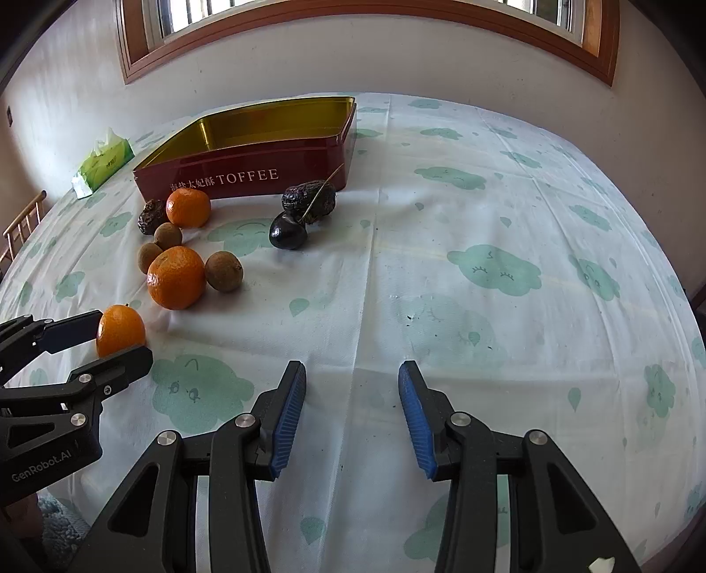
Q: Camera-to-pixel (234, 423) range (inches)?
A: 2.9 inches.
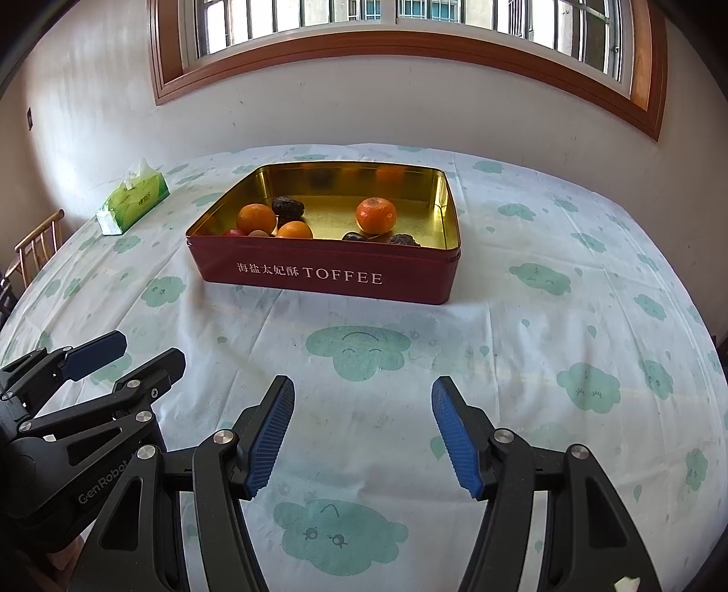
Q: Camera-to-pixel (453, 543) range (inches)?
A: 4.0 inches.
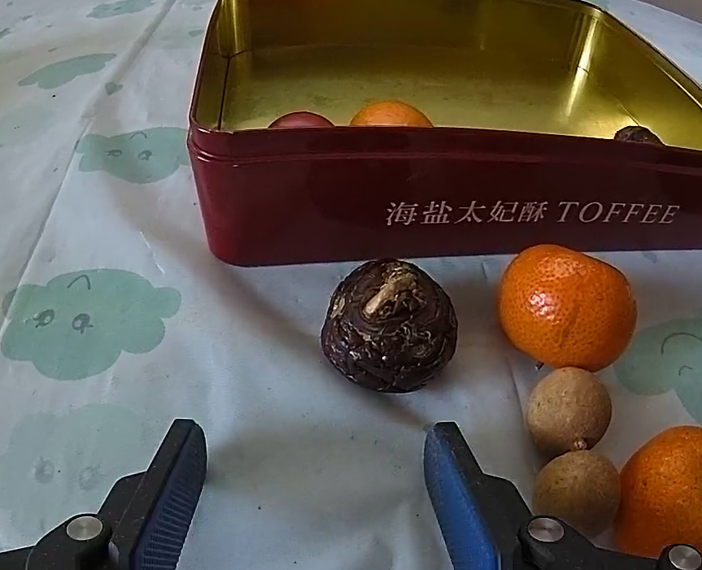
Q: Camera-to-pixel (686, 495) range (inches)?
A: 3.6 inches.
